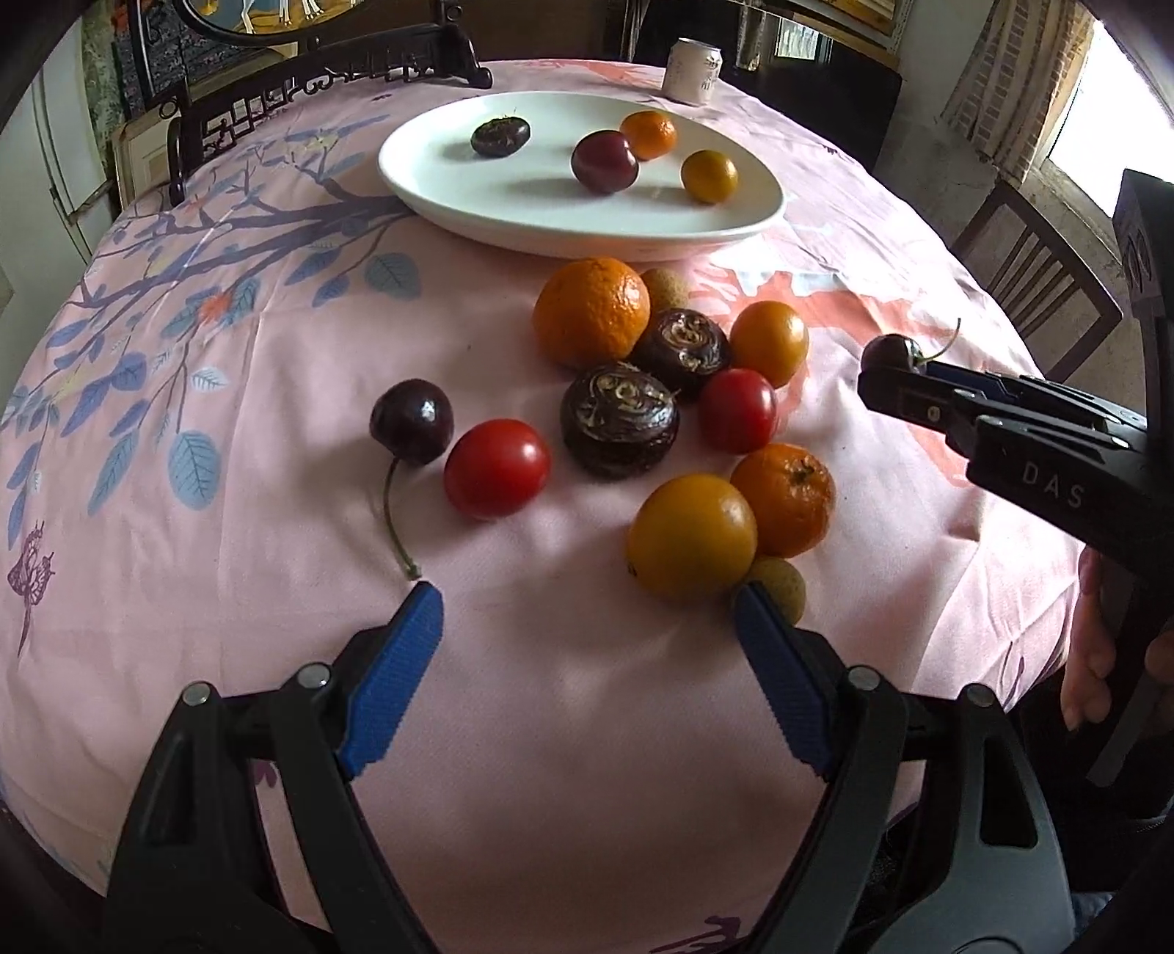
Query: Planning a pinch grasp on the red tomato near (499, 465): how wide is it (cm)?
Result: 3.3 centimetres
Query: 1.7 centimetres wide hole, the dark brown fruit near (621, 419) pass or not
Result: No
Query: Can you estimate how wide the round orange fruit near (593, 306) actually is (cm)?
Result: 4.3 centimetres
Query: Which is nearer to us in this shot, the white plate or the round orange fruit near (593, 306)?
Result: The round orange fruit
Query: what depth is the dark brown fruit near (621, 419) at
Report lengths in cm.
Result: 14.1 centimetres
